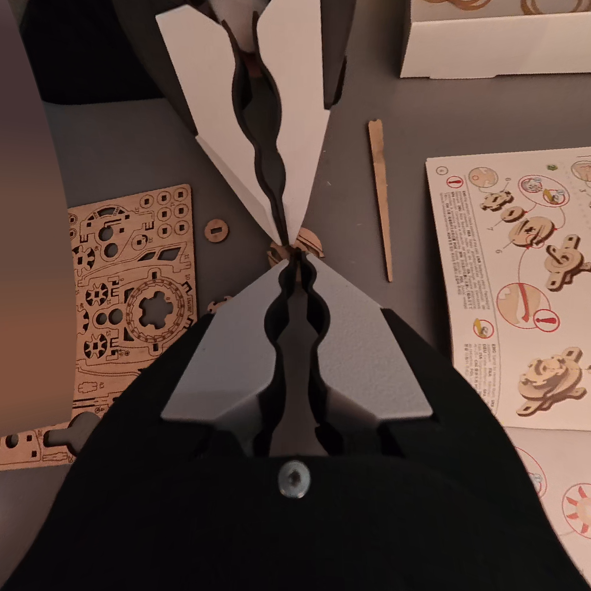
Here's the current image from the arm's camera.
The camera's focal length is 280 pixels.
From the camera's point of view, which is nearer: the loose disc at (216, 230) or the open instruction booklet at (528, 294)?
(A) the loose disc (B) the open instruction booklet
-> (B) the open instruction booklet
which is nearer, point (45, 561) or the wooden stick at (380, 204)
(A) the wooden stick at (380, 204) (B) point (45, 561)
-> (B) point (45, 561)
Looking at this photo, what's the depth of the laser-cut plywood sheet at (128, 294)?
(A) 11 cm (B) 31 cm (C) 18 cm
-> (C) 18 cm
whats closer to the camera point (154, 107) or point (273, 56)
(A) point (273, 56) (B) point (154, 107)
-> (A) point (273, 56)
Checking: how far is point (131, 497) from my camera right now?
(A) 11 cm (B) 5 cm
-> (B) 5 cm
